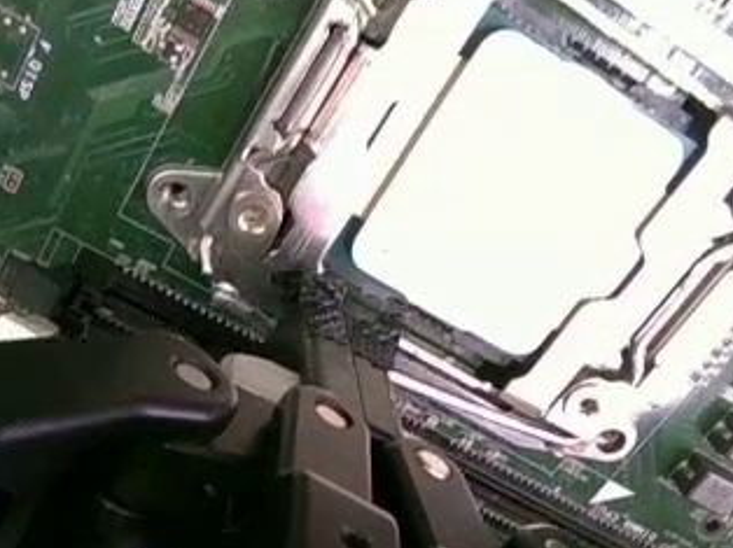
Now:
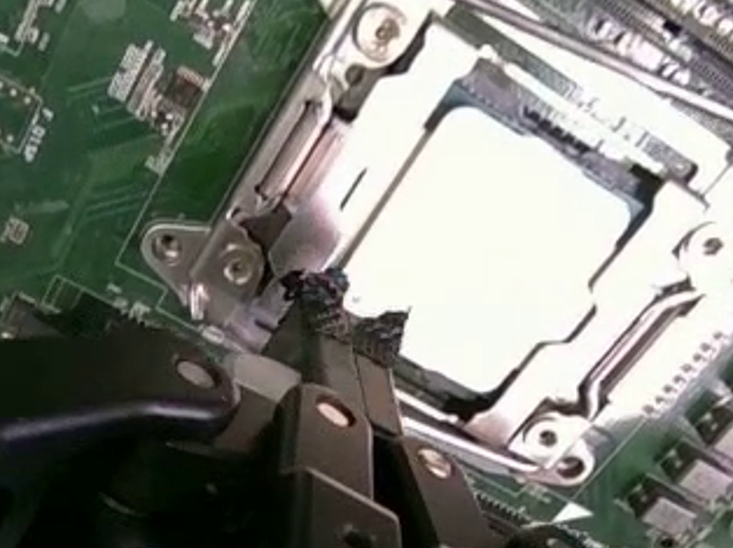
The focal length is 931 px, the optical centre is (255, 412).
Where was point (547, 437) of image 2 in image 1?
[588, 406]
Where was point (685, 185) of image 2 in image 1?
out of view
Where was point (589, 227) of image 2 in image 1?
[638, 167]
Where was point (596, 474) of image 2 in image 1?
[638, 449]
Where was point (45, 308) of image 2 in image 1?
[41, 265]
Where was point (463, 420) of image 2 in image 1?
[497, 388]
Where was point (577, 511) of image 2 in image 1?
[618, 491]
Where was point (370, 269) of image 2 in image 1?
[398, 216]
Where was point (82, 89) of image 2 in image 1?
[83, 17]
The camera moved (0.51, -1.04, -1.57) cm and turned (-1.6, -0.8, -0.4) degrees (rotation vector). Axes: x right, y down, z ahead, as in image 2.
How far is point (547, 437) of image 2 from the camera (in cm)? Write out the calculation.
In image 1: (588, 406)
Lens distortion: small
Without the rotation = (588, 406) rotated by (1.6, 0.8, 0.4) degrees = (603, 382)
Parallax in x = 603 - 547 = 56 px
Pixels from centre = 603 - 255 = 348 px
Depth = (focal length · move right - pixels from centre · move ahead) / parallax = (931 · 0.51 - 348 · (-1.57)) / 56 = (474.81 - (-546.36)) / 56 = 1021.17 / 56 = 18.2 cm
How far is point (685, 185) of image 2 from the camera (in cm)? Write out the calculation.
In image 1: out of view, so can't triangulate
Depth by eye ≈ 15.8 cm
